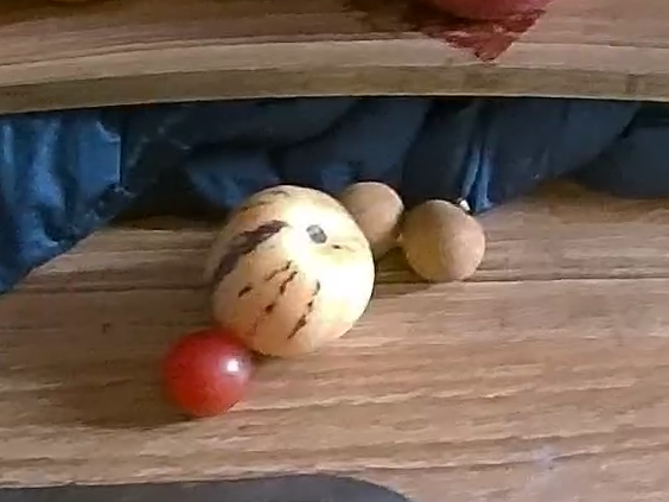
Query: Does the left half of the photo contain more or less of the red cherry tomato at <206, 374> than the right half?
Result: More
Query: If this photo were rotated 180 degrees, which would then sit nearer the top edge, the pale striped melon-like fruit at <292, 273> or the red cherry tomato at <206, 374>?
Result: The red cherry tomato
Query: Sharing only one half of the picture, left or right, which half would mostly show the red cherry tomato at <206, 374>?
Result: Left
